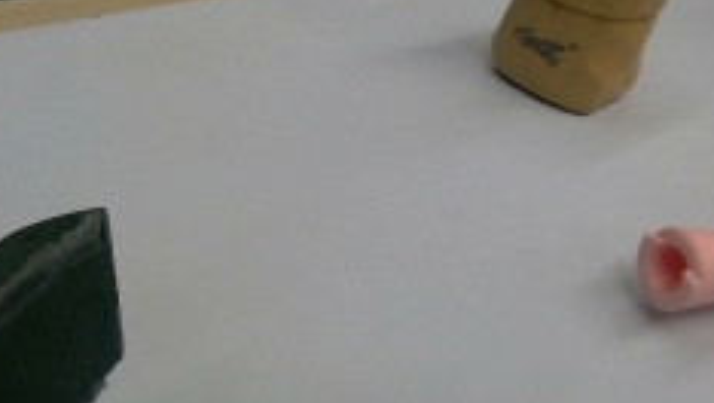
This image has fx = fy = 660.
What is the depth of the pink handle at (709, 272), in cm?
23.6
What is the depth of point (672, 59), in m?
0.460
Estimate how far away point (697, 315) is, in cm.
25.7
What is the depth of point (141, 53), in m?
0.372
